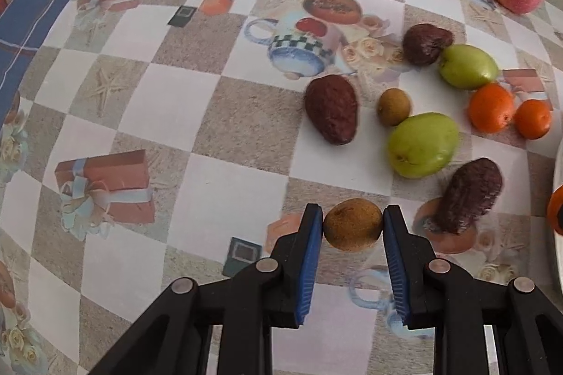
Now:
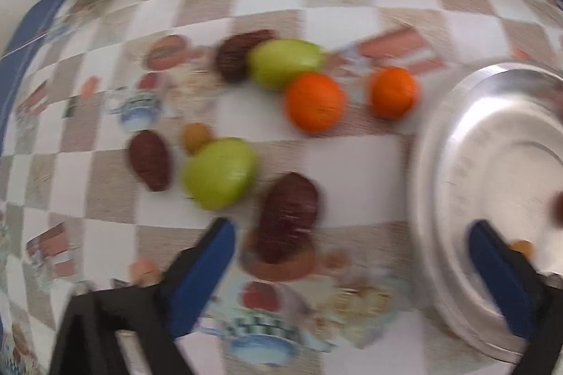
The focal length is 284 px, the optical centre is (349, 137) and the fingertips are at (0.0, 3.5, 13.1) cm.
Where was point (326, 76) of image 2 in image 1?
[506, 91]
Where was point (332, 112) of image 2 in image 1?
[507, 121]
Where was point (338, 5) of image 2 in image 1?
[489, 32]
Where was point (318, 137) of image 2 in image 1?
[480, 136]
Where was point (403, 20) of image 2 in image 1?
[530, 63]
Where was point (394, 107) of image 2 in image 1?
[539, 131]
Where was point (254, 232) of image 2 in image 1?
[434, 205]
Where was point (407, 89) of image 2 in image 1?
[548, 121]
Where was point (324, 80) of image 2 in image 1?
[507, 94]
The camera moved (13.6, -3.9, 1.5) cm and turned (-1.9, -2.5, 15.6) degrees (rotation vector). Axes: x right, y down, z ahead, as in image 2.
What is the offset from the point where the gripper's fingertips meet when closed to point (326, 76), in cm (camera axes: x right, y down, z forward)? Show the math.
Match in image 1: (506, 91)
Lens distortion: too large to triangulate
Depth ≈ 18.0 cm
Right of the camera = (x - centre x) · depth / focal length = (326 - 349) · 18.0 / 284 = -1.5 cm
Down from the camera = (y - centre y) · depth / focal length = (76 - 137) · 18.0 / 284 = -3.9 cm
Offset = (right, down, depth) - fingertips = (-1.5, -3.9, 18.0) - (0.0, 3.5, 13.1) = (-1.5, -7.4, 4.9) cm
If I closed now, would that point be between the fingertips? no
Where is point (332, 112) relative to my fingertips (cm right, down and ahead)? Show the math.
Match in image 1: (507, 121)
Lens distortion: too large to triangulate
Depth ≈ 17.9 cm
Right of the camera = (x - centre x) · depth / focal length = (332 - 349) · 17.9 / 284 = -1.1 cm
Down from the camera = (y - centre y) · depth / focal length = (112 - 137) · 17.9 / 284 = -1.6 cm
Offset = (right, down, depth) - fingertips = (-1.1, -1.6, 17.9) - (0.0, 3.5, 13.1) = (-1.1, -5.1, 4.8) cm
If I closed now, would that point be between the fingertips? no
